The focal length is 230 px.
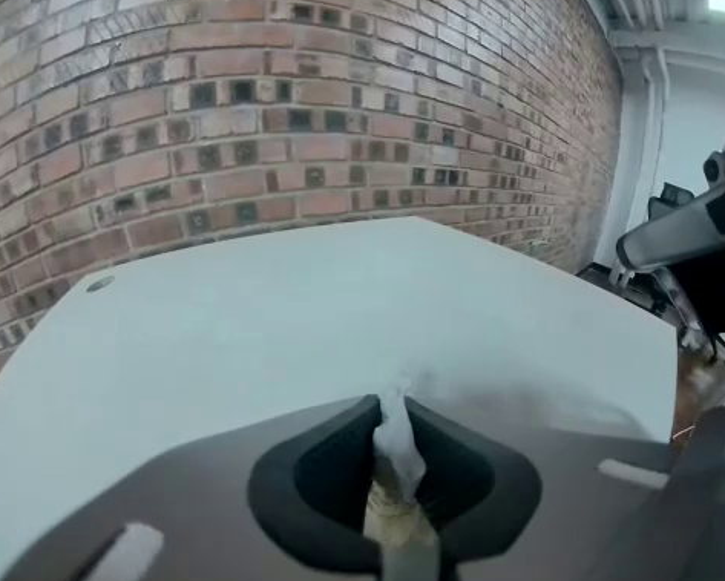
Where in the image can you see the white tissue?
(396, 459)

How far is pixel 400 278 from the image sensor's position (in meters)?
0.295

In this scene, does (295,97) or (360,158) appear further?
(360,158)

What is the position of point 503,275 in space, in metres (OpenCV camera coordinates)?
(0.200, -0.021, 0.294)

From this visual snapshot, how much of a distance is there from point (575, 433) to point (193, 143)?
24.84 inches

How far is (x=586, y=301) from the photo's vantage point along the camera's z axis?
0.743ft

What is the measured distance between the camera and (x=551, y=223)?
3.482 ft

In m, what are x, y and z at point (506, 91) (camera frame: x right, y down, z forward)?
(0.487, -0.703, 0.559)

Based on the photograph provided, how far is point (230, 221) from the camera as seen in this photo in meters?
0.434

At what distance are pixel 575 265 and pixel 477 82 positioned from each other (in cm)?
206.1

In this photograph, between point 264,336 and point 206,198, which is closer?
point 264,336

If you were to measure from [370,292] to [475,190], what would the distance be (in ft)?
2.165

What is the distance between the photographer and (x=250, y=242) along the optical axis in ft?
1.381

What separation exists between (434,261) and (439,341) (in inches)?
6.85

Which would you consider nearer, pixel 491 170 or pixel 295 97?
pixel 295 97

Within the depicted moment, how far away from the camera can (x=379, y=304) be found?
24.5 centimetres

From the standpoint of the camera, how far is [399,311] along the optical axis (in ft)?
0.763

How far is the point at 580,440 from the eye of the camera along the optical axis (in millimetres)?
100
